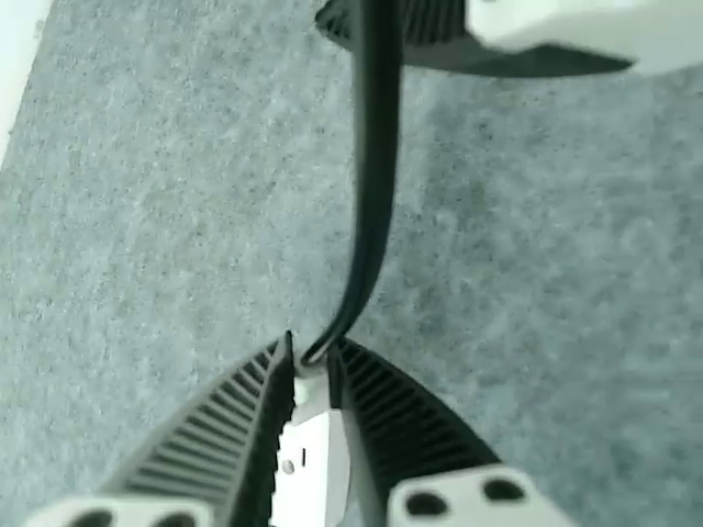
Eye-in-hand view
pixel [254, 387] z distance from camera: 0.107 m
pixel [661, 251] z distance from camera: 0.138 m
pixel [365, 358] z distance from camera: 0.120 m
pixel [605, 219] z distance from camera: 0.145 m
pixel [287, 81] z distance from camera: 0.205 m
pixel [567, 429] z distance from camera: 0.145 m
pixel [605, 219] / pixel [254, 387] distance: 0.110 m
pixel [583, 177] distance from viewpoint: 0.148 m
